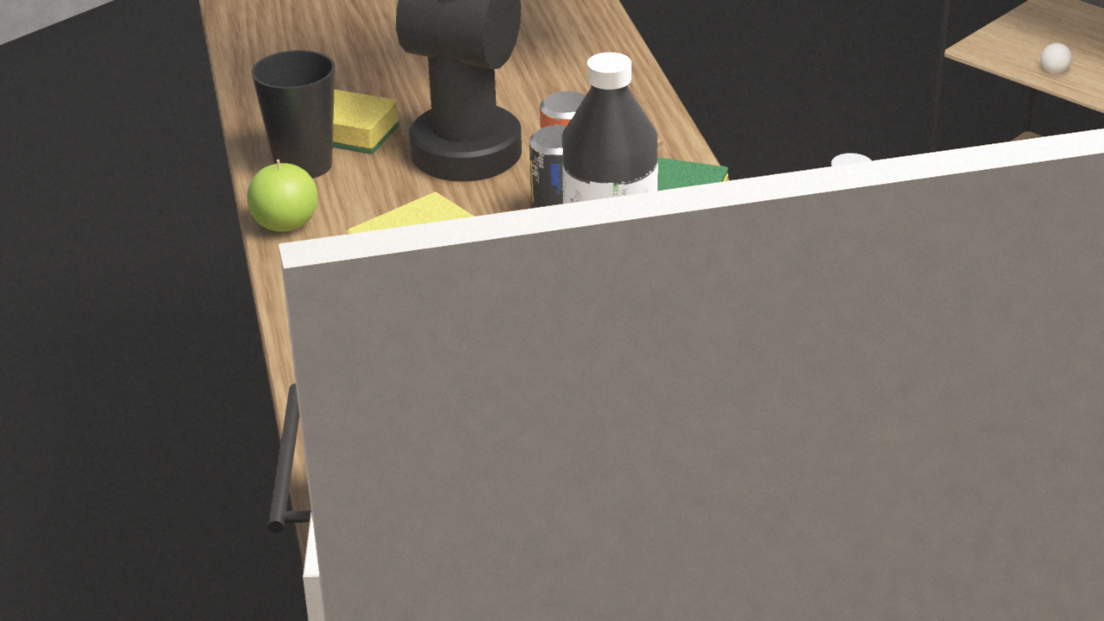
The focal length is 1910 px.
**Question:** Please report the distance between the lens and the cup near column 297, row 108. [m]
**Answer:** 1.93 metres.

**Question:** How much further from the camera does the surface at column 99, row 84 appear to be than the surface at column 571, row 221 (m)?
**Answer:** 2.97 metres.

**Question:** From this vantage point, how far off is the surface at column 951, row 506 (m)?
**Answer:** 0.98 metres.

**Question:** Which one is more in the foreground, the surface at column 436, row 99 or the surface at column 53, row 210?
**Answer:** The surface at column 436, row 99.

